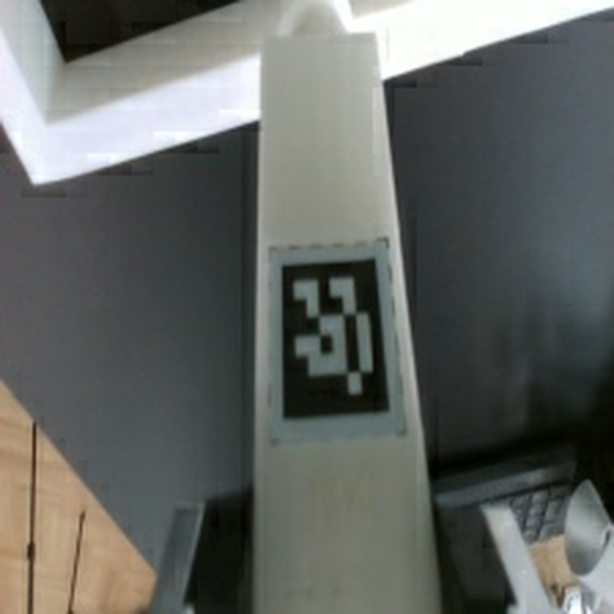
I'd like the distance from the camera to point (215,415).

15.5in

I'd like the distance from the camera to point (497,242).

12.1in

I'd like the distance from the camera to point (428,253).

12.2in

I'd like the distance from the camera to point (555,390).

15.7in

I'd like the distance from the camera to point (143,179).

10.6in

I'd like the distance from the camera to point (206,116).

8.4in

